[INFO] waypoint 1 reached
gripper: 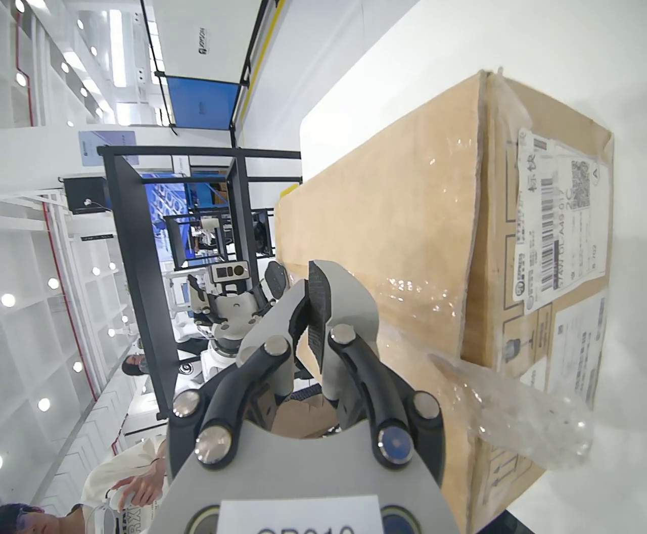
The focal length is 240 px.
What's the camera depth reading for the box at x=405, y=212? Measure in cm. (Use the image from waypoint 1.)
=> approx. 13.8 cm
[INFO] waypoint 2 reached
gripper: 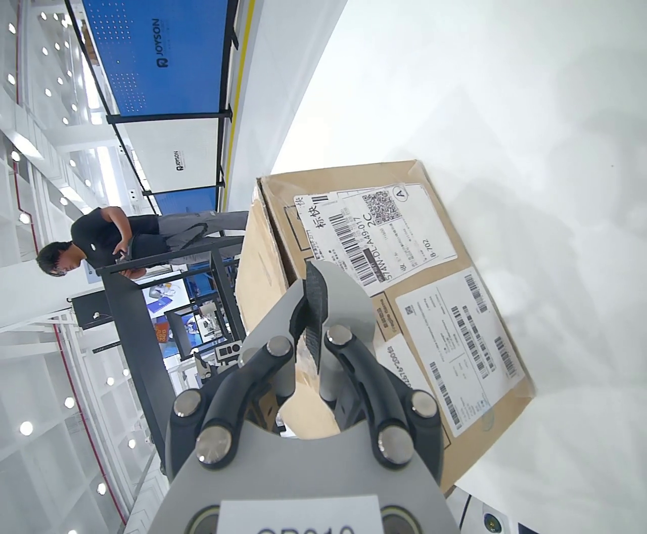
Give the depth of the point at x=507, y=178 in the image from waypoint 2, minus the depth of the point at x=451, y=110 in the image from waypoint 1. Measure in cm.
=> 7.3 cm
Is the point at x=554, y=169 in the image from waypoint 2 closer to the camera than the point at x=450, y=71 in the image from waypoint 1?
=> yes
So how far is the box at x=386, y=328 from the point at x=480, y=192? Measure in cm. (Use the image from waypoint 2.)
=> approx. 13.7 cm
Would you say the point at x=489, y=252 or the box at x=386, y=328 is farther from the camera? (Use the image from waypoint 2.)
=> the point at x=489, y=252
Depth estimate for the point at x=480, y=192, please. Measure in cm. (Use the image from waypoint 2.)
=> approx. 19.5 cm
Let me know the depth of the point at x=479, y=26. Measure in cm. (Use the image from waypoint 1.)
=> approx. 21.6 cm
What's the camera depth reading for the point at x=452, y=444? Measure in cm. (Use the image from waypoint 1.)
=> approx. 12.7 cm
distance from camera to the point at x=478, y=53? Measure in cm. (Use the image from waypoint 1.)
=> approx. 22.4 cm
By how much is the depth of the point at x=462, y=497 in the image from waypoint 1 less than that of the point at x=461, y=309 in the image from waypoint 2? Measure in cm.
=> 7.6 cm
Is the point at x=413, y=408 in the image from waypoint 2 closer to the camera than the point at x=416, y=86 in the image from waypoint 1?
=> yes
